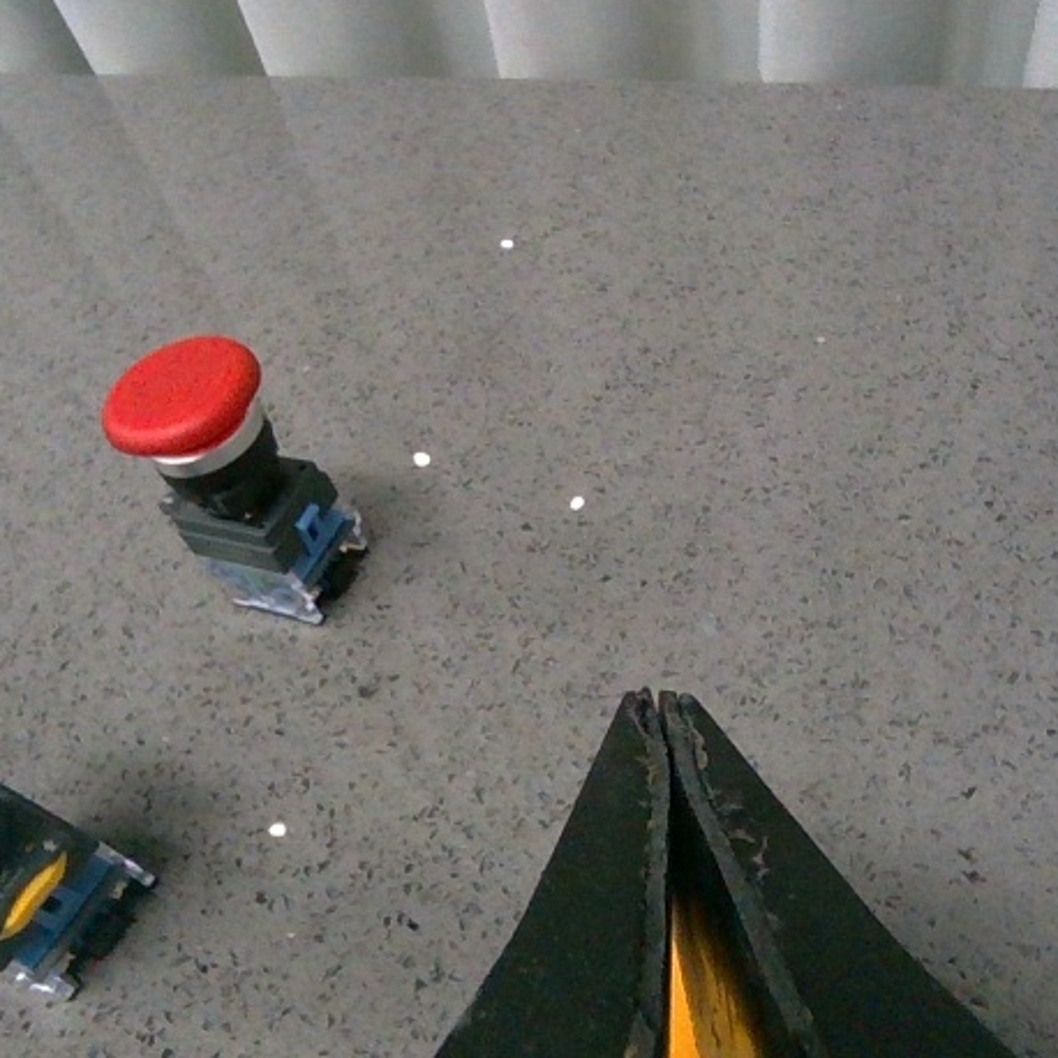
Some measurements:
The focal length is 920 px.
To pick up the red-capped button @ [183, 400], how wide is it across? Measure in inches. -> About 1.5 in.
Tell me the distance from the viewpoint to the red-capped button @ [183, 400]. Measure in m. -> About 0.212 m.
